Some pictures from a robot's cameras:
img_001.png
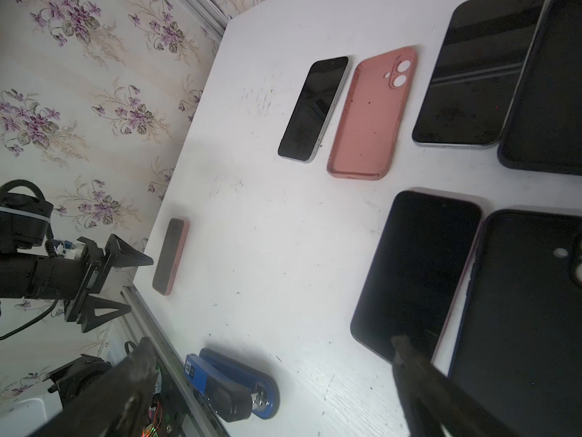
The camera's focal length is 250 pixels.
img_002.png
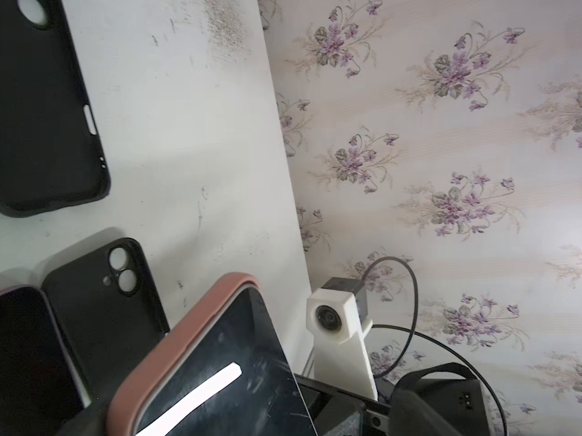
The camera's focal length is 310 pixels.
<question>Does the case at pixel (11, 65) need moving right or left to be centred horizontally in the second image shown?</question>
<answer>right</answer>
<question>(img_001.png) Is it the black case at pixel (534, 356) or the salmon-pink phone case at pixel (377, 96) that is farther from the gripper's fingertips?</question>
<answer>the salmon-pink phone case</answer>
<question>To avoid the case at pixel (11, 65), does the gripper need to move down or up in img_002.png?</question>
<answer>down</answer>
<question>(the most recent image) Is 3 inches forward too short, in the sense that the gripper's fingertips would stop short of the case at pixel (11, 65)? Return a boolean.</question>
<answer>true</answer>
